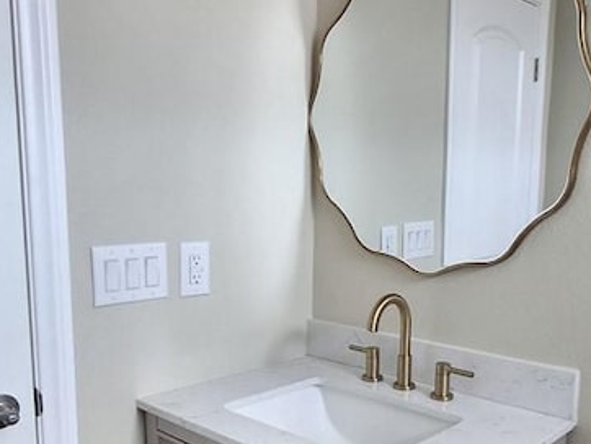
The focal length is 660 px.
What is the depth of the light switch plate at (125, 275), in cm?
142.5
